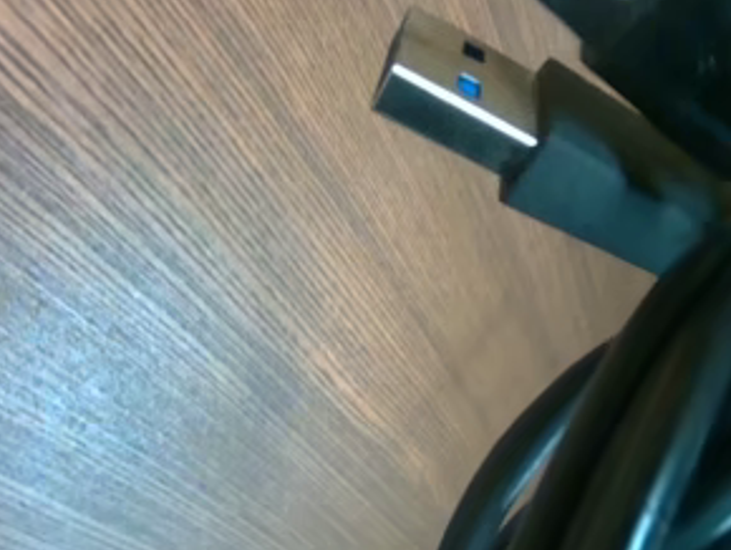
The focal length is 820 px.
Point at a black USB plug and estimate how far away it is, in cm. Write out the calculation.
Pixel: (591, 172)
Edges: (514, 205), (591, 87)
Apparent size = √((591 − 514)² + (205 − 87)²) = 141 px
Physical size ≈ 1.7 cm
Distance = focal length × physical size / apparent size = 820 × 1.7 / 141 = 9.9 cm
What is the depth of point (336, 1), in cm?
25.9
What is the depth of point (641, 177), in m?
0.095
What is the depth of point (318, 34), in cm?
25.9
